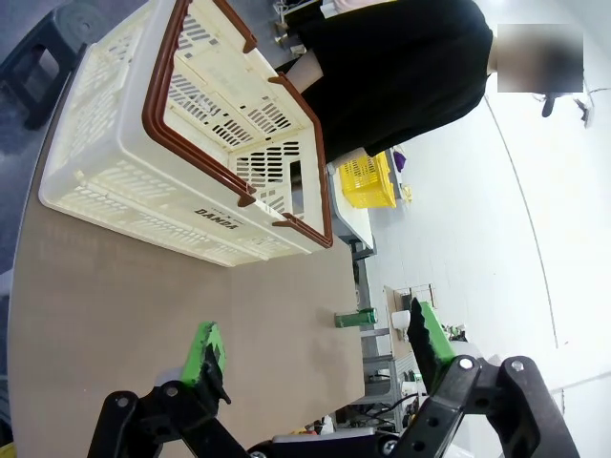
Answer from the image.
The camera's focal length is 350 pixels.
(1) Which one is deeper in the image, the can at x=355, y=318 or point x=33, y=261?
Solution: The can at x=355, y=318.
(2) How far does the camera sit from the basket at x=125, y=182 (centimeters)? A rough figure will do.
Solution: 28 centimeters.
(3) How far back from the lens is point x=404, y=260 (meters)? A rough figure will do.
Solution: 4.63 meters.
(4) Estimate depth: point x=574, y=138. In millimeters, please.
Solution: 3732 millimeters.
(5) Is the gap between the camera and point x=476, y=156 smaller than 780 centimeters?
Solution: Yes.
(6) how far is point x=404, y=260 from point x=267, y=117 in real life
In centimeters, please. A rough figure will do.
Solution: 431 centimeters.
